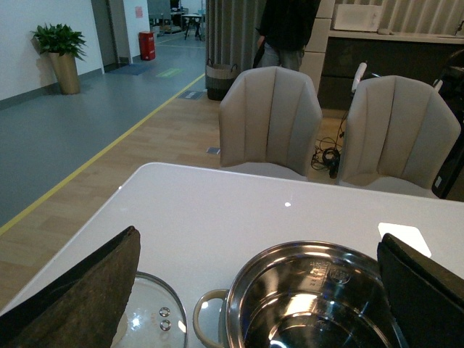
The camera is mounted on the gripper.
The vertical component of the pot @ (312, 297)'s offset from the gripper axis, in the wrist image, is 11 inches down.
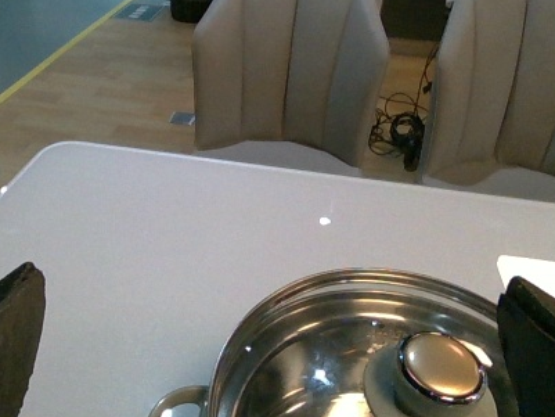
The vertical component of the knob @ (439, 371)'s offset from the gripper axis, in the wrist image, is 6 inches down.
